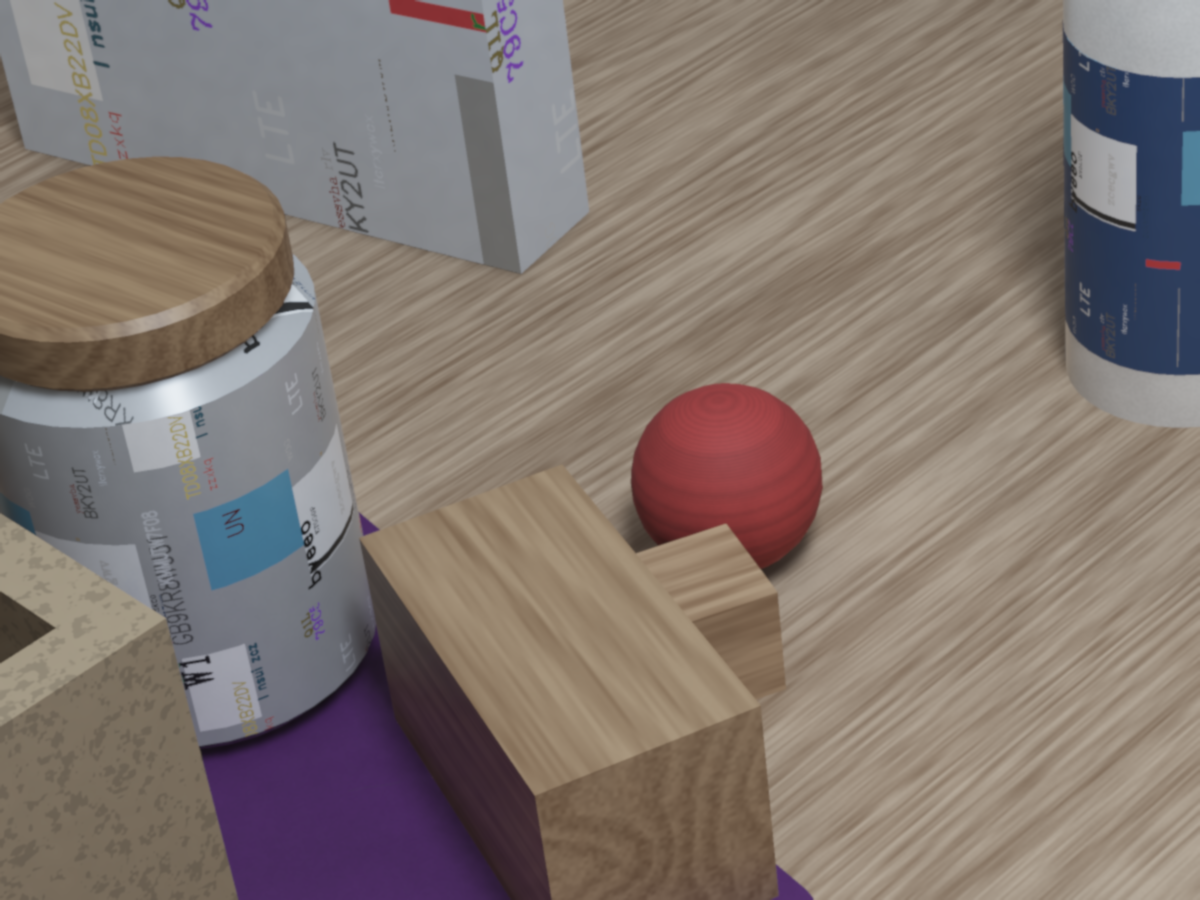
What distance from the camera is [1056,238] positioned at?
0.719m

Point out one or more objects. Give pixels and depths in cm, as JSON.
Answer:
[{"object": "ball", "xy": [728, 470], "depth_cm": 59.2}]

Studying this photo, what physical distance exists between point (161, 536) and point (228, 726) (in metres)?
0.052

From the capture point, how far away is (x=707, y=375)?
2.246 feet

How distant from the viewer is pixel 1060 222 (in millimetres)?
725

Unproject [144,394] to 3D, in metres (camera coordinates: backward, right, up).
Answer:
(-0.534, -0.088, 0.011)

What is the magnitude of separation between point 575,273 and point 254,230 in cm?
19.2

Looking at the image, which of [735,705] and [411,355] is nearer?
[735,705]

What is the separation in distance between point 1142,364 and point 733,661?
13.3 cm

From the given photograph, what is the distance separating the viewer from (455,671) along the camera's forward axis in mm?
525

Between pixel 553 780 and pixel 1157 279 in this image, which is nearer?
pixel 553 780

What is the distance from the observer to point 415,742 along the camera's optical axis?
57.9 cm

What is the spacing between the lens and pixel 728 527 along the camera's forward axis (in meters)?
0.590

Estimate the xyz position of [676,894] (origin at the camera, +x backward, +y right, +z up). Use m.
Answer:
(-0.524, 0.015, -0.085)

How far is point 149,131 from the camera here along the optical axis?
2.564 ft

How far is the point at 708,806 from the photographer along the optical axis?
0.515m

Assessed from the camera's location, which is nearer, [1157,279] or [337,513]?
[337,513]

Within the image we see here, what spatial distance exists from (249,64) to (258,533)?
0.730 feet
